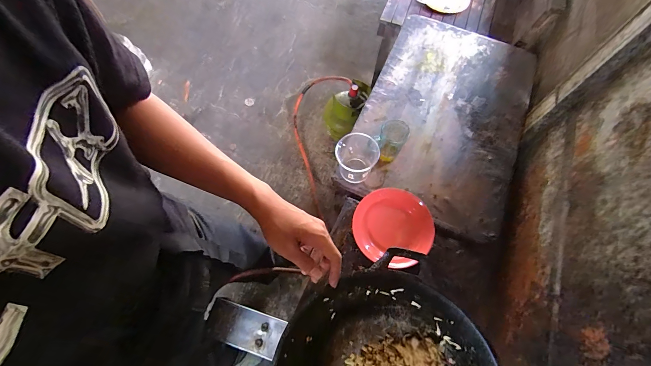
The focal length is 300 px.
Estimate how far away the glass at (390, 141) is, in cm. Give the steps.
Opposite edges: (404, 121), (379, 160)
Physical size ≈ 13.4 cm
Size in pixels = √((404 − 379)² + (160 − 121)²) = 46 px
Distance from the camera = focal length × physical size ÷ size in pixels = 300 × 13.4 ÷ 46 = 87.4 cm
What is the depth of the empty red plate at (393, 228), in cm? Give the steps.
Opposite edges: (351, 228), (435, 228)
Physical size ≈ 22.1 cm
Size in pixels = 435 − 351 = 84 px
Distance from the camera = focal length × physical size ÷ size in pixels = 300 × 22.1 ÷ 84 = 78.9 cm
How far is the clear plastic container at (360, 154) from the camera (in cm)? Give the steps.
Opposite edges: (357, 132), (357, 183)
Physical size ≈ 14.7 cm
Size in pixels = 183 − 132 = 51 px
Distance from the camera = focal length × physical size ÷ size in pixels = 300 × 14.7 ÷ 51 = 86.5 cm
